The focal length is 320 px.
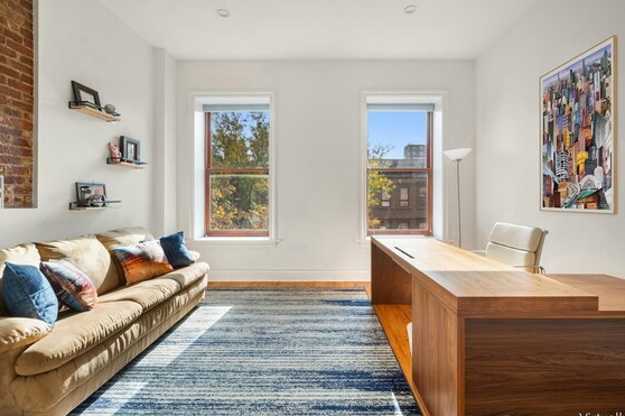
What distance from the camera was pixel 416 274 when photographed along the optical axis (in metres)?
1.66

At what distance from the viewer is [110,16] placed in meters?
3.12

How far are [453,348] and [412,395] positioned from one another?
770 mm

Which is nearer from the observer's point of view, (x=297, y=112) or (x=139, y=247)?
(x=139, y=247)

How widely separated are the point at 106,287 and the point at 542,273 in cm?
310

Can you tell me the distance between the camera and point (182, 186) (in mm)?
4222

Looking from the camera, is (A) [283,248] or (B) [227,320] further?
(A) [283,248]

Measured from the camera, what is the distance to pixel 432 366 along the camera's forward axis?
4.85 ft

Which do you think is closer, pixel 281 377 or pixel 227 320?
pixel 281 377

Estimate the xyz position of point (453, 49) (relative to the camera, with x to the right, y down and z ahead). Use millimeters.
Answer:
(1706, -1916, 3765)

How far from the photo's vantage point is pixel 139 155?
357 cm

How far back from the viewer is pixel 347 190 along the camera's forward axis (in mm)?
4129

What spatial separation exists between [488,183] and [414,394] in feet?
9.45

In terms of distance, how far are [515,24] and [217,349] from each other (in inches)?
161

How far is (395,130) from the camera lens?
440cm

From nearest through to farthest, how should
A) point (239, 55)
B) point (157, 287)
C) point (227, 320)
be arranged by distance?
point (157, 287), point (227, 320), point (239, 55)

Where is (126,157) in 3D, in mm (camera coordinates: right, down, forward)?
(-1898, -518, 3289)

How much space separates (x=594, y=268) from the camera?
227 cm

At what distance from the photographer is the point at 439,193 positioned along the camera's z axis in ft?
13.8

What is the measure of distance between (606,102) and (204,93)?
13.2 ft

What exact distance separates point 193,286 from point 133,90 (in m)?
2.25

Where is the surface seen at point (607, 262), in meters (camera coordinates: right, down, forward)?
(2.03, 0.38, 2.15)

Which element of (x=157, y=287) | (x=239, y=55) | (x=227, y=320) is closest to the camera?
(x=157, y=287)
